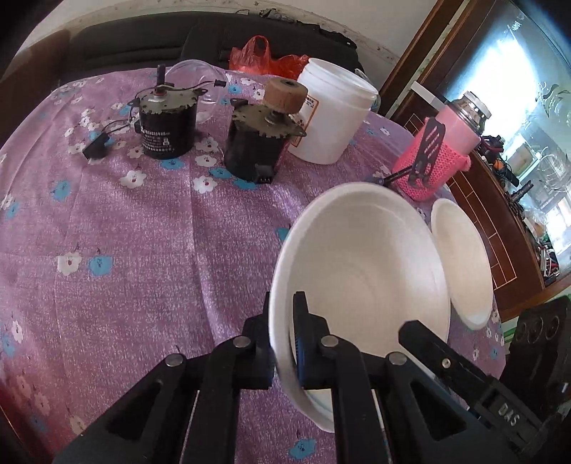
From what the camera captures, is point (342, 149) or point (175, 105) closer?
point (175, 105)

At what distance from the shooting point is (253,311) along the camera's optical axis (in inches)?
5.39

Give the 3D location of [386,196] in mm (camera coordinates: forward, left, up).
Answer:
(123, -62, 27)

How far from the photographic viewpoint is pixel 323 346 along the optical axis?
2.90 inches

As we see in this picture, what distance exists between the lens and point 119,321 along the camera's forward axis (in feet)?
0.335

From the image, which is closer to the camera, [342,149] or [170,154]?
[170,154]

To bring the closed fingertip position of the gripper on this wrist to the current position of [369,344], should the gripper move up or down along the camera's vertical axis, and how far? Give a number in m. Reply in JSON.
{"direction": "down", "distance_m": 0.040}

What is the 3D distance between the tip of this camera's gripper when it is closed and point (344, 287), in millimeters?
44

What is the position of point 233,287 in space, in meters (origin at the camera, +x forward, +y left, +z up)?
(0.140, 0.034, -0.031)

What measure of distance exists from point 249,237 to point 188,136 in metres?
0.118

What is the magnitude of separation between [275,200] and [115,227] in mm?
137

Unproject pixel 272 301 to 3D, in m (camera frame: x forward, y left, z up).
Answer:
(0.085, 0.005, -0.024)

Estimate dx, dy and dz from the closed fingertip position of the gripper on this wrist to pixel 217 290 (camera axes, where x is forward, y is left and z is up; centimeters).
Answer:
(0.5, 4.4, 0.2)

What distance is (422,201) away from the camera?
0.288 metres

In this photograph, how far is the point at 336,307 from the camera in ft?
0.458

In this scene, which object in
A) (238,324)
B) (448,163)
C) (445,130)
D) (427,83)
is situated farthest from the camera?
(427,83)

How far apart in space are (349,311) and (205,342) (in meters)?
0.097

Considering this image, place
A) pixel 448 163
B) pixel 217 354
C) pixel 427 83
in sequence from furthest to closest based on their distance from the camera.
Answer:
pixel 427 83, pixel 448 163, pixel 217 354

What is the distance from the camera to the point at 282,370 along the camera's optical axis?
0.077m

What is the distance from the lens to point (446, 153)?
20.4 cm

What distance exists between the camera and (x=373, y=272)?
15.4 centimetres

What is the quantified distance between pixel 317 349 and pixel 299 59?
1024mm

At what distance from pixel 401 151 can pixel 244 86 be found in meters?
0.315

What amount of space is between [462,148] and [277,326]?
0.969 ft

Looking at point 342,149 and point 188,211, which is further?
point 342,149

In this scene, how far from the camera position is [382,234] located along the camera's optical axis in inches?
5.58

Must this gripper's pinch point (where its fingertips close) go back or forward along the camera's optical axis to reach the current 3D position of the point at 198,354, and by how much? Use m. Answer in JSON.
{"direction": "back", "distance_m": 0.018}
